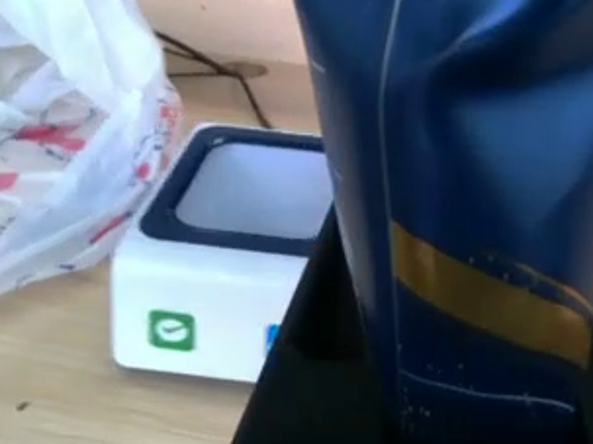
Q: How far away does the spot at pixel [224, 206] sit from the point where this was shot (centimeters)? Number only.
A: 28.2
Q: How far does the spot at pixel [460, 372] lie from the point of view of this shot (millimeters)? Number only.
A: 65
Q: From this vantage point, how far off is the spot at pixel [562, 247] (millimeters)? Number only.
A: 58
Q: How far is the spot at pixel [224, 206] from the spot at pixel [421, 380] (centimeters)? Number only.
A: 22.1
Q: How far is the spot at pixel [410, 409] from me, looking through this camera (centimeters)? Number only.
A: 6.9
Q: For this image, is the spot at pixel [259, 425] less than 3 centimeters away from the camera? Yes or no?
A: No
